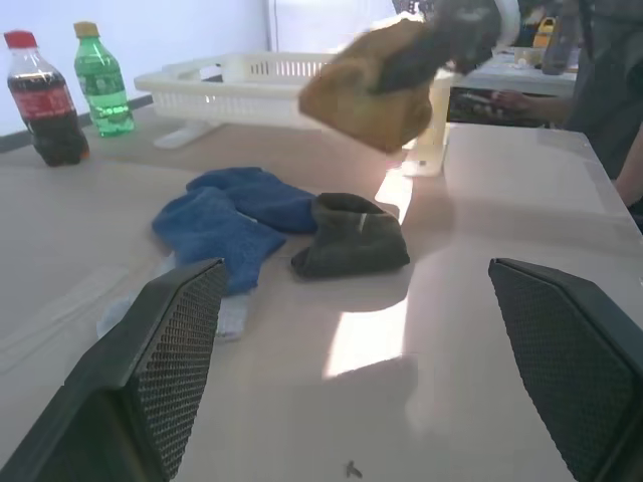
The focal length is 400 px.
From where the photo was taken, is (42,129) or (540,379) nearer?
(540,379)

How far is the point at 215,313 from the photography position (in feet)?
0.305

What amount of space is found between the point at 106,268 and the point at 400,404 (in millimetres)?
258

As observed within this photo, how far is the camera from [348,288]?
29.8 centimetres

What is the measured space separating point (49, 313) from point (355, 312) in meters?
0.219

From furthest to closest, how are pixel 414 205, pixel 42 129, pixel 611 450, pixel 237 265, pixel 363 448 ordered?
pixel 42 129 > pixel 414 205 > pixel 237 265 > pixel 363 448 > pixel 611 450

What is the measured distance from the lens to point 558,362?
0.242 ft

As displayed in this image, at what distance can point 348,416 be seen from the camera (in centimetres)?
20.7

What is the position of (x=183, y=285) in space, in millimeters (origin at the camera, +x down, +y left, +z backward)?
(8, 27, -78)

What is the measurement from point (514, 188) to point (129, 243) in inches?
15.73

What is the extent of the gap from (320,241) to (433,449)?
0.571ft

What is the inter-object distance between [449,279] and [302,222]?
142mm

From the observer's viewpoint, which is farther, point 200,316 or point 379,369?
point 379,369

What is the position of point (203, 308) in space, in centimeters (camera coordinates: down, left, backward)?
(1.4, 2.6, -8.5)

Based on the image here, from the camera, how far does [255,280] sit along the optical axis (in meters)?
0.296

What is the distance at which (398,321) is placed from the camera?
0.266m

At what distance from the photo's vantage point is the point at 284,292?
0.295 m

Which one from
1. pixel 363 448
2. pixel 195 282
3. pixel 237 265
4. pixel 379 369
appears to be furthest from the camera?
pixel 237 265

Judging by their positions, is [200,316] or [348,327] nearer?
[200,316]

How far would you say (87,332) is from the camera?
0.868 feet

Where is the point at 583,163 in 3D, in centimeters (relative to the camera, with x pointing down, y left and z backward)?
(-10.3, -32.1, -48.5)

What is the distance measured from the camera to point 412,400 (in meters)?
0.213

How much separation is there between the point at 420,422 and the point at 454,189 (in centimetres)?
29.7
